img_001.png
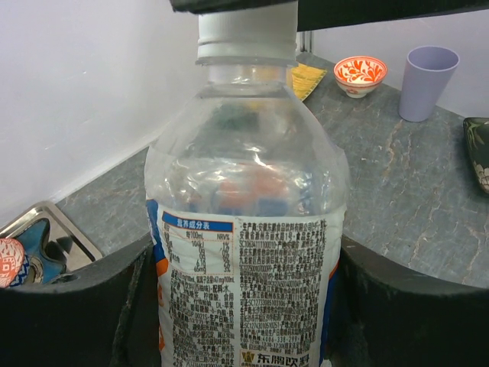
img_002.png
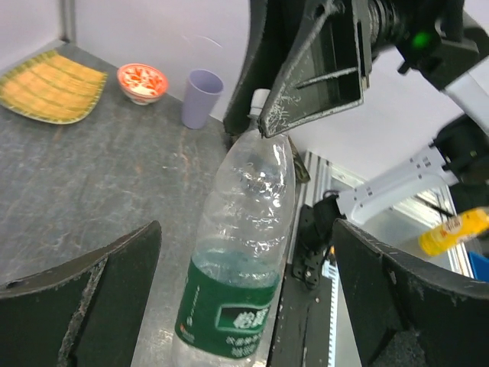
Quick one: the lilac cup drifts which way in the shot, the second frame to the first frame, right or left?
right
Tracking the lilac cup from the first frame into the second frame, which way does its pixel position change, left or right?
left
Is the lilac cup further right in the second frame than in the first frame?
no
